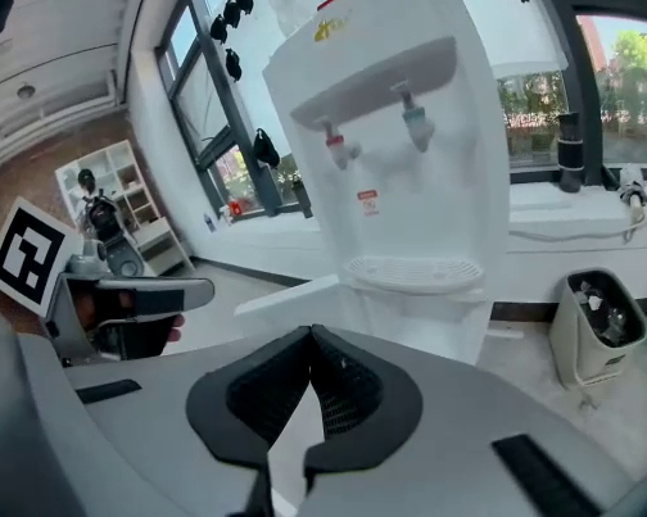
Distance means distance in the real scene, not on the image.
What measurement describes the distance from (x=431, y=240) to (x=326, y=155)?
21.8cm

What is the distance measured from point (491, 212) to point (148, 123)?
2558 mm

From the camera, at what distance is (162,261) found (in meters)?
2.156

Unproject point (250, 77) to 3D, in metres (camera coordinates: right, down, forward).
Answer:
(-0.430, -1.084, 0.830)

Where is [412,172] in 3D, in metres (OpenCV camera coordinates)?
(0.126, -0.117, 0.243)

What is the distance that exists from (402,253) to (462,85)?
257 millimetres

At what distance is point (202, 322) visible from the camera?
3.989 feet

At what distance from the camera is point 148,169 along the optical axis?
1.813 metres

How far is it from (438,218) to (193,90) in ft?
6.583

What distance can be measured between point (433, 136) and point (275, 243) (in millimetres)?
924

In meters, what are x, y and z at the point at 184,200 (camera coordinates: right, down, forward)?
(-1.371, -0.540, 1.588)

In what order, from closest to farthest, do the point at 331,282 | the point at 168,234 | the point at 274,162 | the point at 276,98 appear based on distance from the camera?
the point at 276,98, the point at 331,282, the point at 274,162, the point at 168,234

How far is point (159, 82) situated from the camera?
1.100m

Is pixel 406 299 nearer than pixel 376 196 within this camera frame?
No

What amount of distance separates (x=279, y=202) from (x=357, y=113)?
3.818 ft

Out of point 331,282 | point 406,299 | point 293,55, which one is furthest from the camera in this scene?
point 331,282

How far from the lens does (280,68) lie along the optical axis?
20.4 centimetres

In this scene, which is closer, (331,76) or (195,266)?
(331,76)

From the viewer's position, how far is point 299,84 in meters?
0.208

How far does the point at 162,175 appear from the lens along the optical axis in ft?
5.291

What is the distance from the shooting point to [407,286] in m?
0.285

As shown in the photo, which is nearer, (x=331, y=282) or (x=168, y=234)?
(x=331, y=282)

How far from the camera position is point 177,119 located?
53.26 inches
